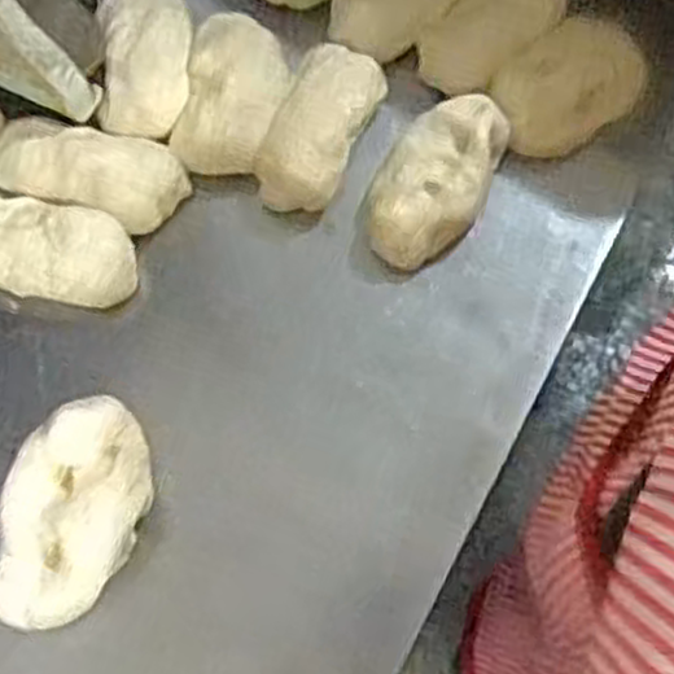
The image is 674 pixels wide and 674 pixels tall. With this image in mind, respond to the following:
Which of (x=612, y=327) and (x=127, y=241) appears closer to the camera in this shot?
(x=127, y=241)

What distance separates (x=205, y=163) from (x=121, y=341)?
0.10 metres

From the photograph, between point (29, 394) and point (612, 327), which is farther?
point (612, 327)

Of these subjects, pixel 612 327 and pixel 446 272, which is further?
pixel 612 327

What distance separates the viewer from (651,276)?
137.5 cm

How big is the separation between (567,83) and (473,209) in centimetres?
8.5

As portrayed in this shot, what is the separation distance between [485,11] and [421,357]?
19.4 centimetres

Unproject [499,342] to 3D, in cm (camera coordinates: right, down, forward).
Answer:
(8.4, 0.3, 51.7)

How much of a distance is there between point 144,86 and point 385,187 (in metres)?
0.14

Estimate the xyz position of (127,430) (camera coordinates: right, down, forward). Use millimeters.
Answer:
(-99, 44, 480)

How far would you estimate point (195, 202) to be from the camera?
1.747ft

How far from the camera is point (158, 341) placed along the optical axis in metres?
0.52

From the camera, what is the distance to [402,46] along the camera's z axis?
554mm

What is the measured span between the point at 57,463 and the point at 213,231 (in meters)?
0.15

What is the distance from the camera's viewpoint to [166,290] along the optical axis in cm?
52.4

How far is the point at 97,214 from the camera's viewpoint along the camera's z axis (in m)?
0.51

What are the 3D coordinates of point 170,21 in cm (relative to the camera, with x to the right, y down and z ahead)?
(-9.0, -17.1, 53.4)

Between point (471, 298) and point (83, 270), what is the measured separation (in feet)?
0.65

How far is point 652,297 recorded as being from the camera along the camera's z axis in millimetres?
1363

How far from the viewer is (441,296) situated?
52.3 cm

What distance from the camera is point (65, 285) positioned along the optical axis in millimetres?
507
